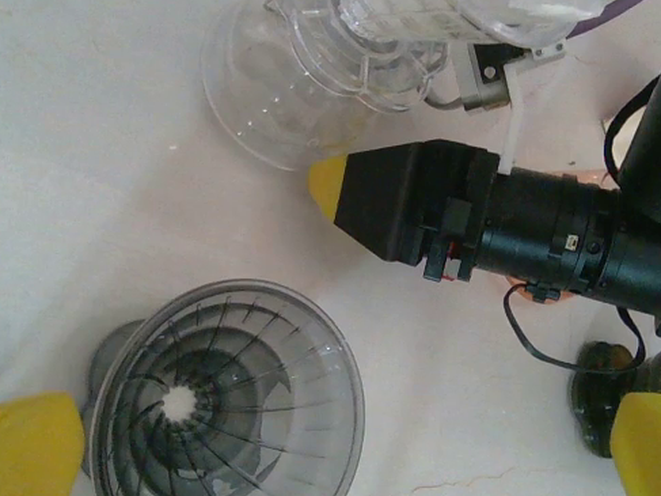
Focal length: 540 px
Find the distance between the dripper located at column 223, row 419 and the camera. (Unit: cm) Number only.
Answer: 26.0
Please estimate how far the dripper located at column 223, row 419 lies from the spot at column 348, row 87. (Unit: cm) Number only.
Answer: 16.5
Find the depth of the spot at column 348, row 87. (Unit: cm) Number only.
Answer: 22.9
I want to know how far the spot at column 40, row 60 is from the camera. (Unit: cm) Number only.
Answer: 25.0
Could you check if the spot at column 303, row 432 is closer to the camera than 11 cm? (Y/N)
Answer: N
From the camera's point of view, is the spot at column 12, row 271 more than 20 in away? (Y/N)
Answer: N
